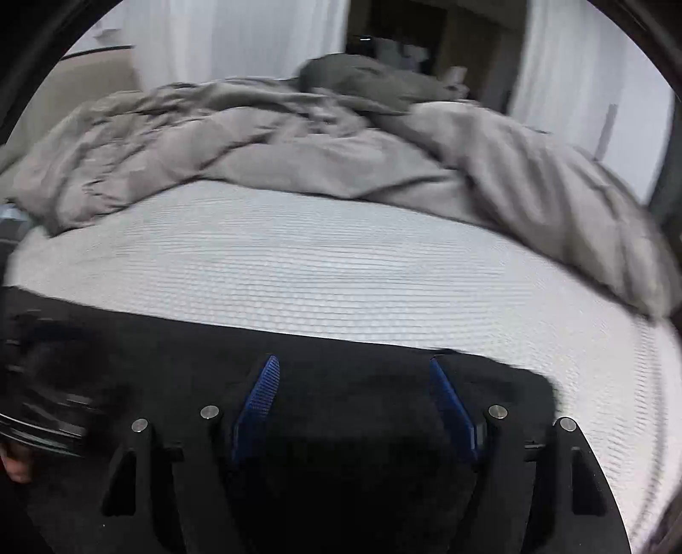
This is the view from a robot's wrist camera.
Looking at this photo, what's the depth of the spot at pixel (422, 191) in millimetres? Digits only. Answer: 412
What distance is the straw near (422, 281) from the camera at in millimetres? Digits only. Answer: Not in the image.
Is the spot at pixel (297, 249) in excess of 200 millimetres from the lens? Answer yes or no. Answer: Yes.
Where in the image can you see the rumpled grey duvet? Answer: (277, 140)
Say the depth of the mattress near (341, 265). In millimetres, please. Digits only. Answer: 276
